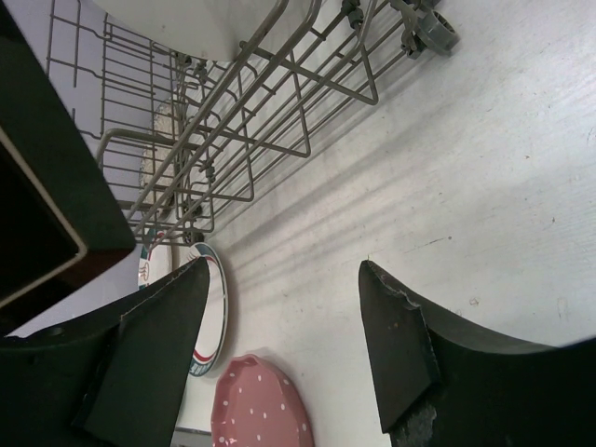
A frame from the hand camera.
**To remove the part of the white plate at pixel (201, 28) from the shot by discarding one half, left or right, which half goes? Answer in JSON.**
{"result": "left"}

**To group a napkin with the white plate at pixel (201, 28), which side of the photo, left or right, should it be placed on? Answer in JSON.**
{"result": "left"}

